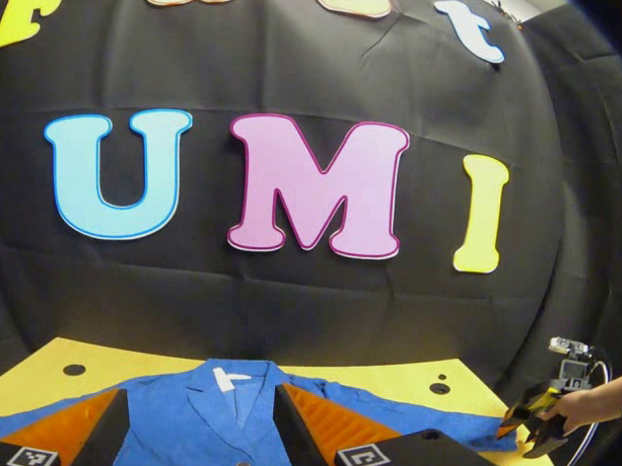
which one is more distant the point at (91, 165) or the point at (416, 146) Between the point at (416, 146) and the point at (91, 165), the one that lies farther from the camera is the point at (416, 146).
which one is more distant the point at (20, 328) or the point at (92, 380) Between the point at (92, 380) and the point at (20, 328), the one that lies farther from the camera is the point at (20, 328).
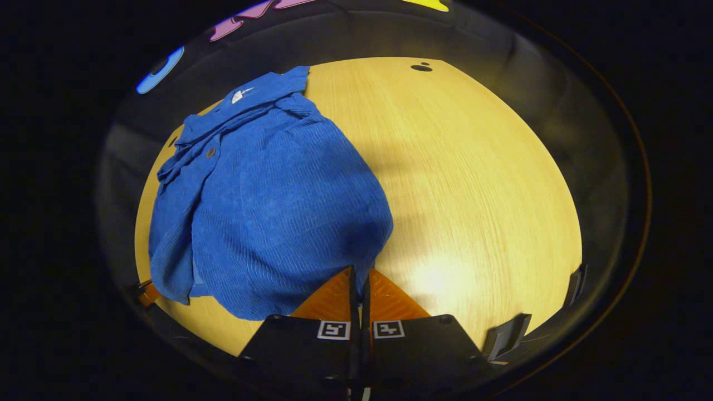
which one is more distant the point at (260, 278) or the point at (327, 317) Between the point at (327, 317) and the point at (260, 278), the one that lies farther from the camera is the point at (260, 278).
